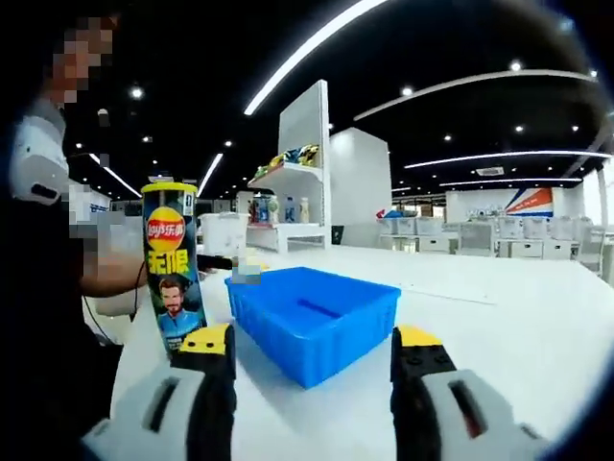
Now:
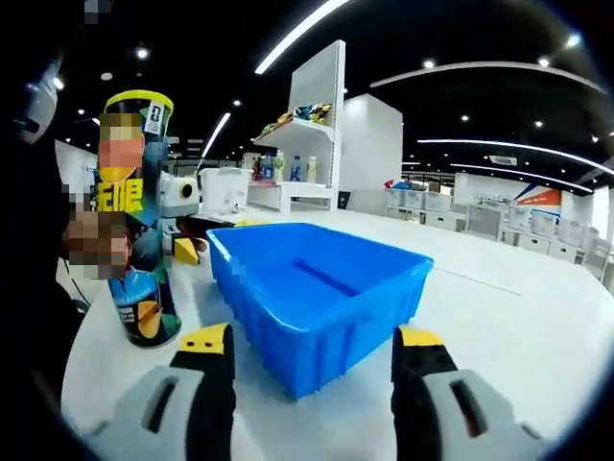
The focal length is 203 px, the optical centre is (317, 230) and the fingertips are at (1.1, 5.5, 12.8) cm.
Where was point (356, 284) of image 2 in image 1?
[346, 313]
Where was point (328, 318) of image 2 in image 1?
[323, 330]
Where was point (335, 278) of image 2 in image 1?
[329, 309]
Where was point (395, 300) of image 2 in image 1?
[369, 320]
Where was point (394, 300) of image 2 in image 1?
[369, 320]
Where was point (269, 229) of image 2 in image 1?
[272, 275]
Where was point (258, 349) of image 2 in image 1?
[277, 362]
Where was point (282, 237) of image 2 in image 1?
[284, 281]
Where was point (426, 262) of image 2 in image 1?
[396, 292]
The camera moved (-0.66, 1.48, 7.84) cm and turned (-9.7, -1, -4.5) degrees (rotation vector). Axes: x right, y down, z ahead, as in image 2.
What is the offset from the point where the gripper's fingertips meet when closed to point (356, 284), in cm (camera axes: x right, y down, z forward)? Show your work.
Match in image 1: (346, 313)
Lens distortion: too large to triangulate
Estimated depth: about 25.9 cm
Right of the camera: about 5.2 cm
Down from the camera: about 7.1 cm
Offset = (right, down, depth) - fingertips = (5.2, 7.1, 25.9) - (1.1, 5.5, 12.8) = (4.1, 1.6, 13.1) cm
Would closing now pinch that exact spot? no
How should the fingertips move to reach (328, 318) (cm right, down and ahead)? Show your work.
Match in image 1: (323, 330)
Lens distortion: too large to triangulate
Estimated depth: about 9.1 cm
Right of the camera: about 0.5 cm
Down from the camera: about 4.2 cm
Offset = (right, down, depth) - fingertips = (0.5, 4.2, 9.1) - (1.1, 5.5, 12.8) = (-0.6, -1.3, -3.7) cm
Would closing now pinch that exact spot? maybe
